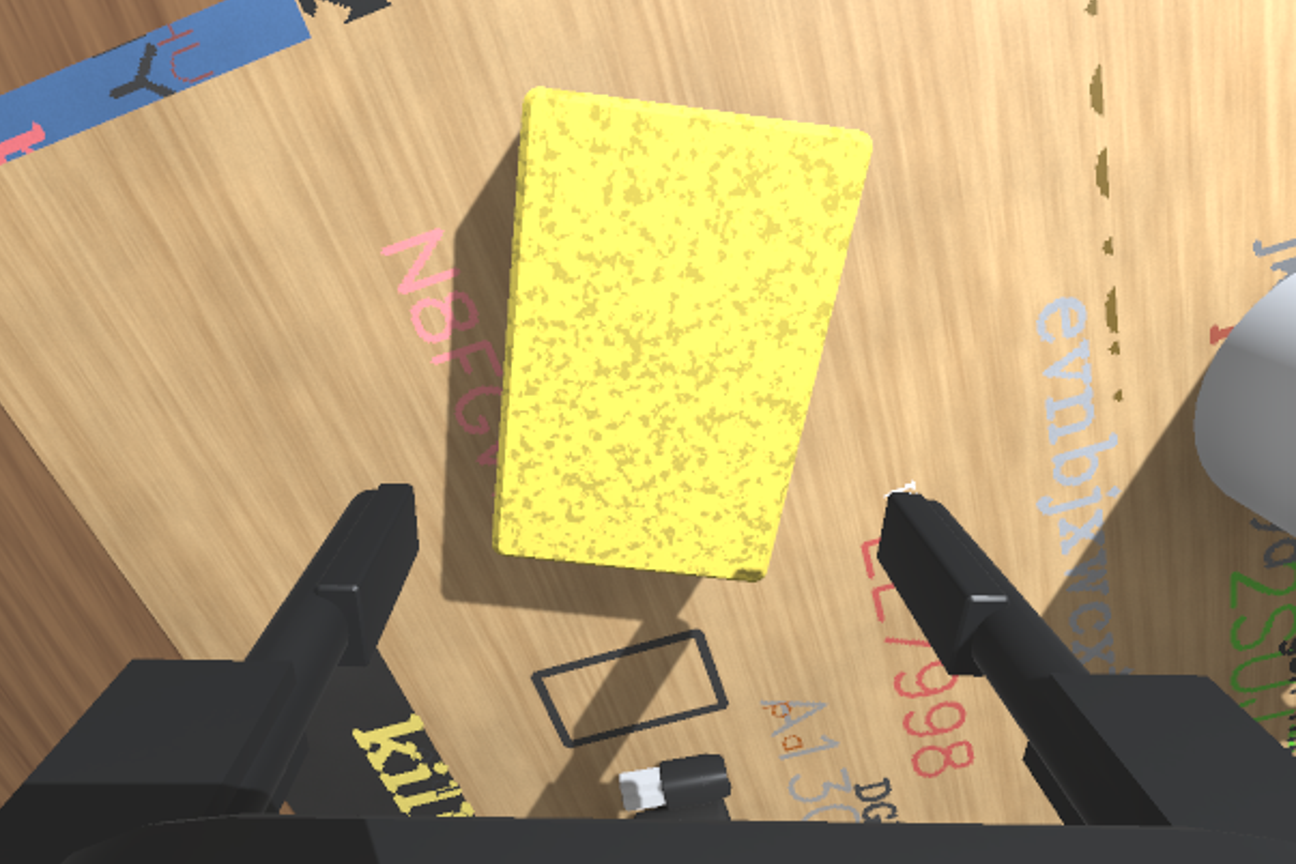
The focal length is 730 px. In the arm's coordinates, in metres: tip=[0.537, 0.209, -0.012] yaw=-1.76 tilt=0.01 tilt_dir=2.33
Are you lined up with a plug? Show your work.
Plug: pixel (678, 783)
Spot straight below the gripper: (642, 447)
Offset right in the image ≈ 0.019 m
Offset up in the image ≈ -0.140 m
Image right, in the arm's axes = (cos(yaw), sin(yaw)) = (cos(-1.76), sin(-1.76)) = (-0.188, -0.982)
Image up, in the arm's axes = (-sin(yaw), cos(yaw)) = (0.982, -0.188)
Move = offset right × image right + offset up × image up = 0.019 × (-0.188, -0.982) + (-0.140) × (0.982, -0.188) = (-0.141, 0.008) m
Target = tip + move = (0.537, 0.209) + (-0.141, 0.008) = (0.396, 0.217) m
Length of the move = √((-0.141)² + 0.008²) = 0.141 m
Lined up (within 0.02 m)? 0.141 ≥ 0.02, so no
